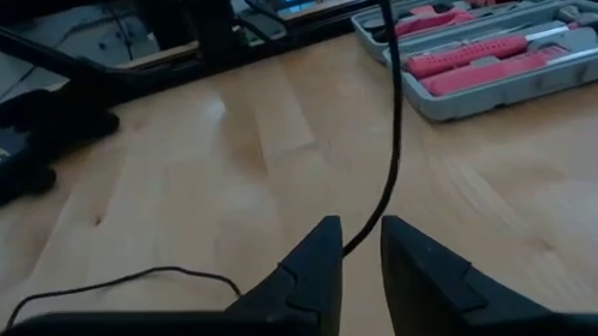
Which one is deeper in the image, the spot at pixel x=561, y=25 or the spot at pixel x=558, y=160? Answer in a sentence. Between the spot at pixel x=558, y=160 and the spot at pixel x=561, y=25, the object deeper in the scene is the spot at pixel x=561, y=25.
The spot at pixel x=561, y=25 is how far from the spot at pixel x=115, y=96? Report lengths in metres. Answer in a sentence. distance from the spot at pixel x=115, y=96 to the spot at pixel x=561, y=25 is roughly 0.492 metres
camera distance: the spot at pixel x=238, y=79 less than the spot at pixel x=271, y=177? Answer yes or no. No
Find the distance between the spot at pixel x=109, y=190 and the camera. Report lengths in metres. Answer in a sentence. The spot at pixel x=109, y=190 sits 0.341 metres from the camera.
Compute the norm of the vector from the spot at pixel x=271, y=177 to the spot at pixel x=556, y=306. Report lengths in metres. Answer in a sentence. As the crow flies, the spot at pixel x=271, y=177 to the spot at pixel x=556, y=306 is 0.195 metres.
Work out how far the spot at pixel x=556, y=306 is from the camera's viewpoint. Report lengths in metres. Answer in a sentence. The spot at pixel x=556, y=306 lies at roughly 0.164 metres from the camera.
